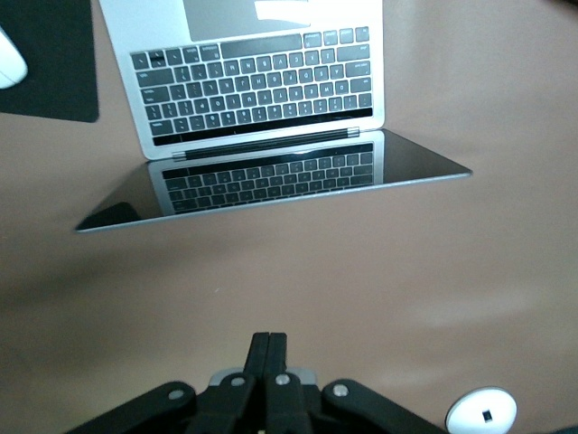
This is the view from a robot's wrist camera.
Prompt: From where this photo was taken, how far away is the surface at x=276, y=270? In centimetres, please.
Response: 51.0 centimetres

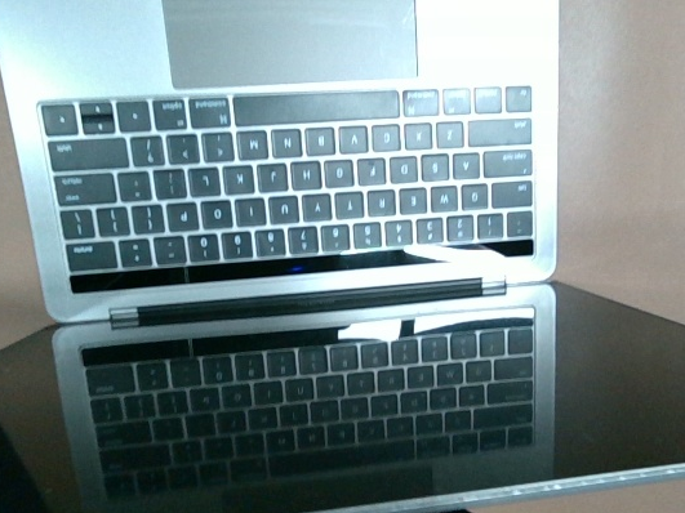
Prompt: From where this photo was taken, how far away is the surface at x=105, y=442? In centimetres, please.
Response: 15.8 centimetres

